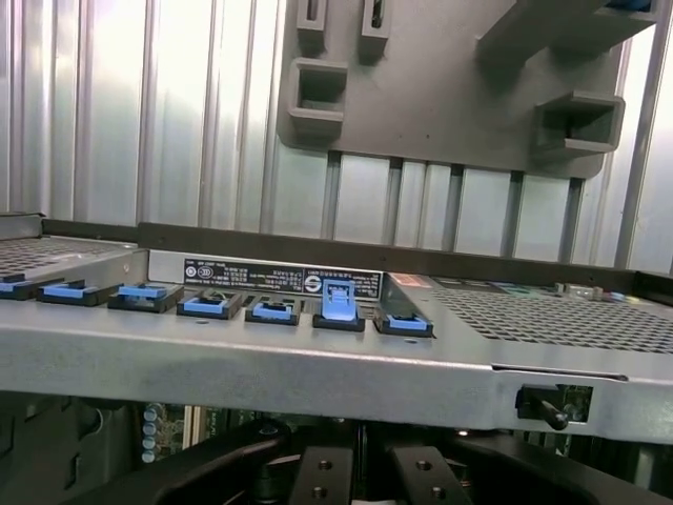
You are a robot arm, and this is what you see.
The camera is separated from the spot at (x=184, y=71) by 26 centimetres.
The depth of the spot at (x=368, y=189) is 27 centimetres.
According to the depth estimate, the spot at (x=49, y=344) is 10 centimetres from the camera.
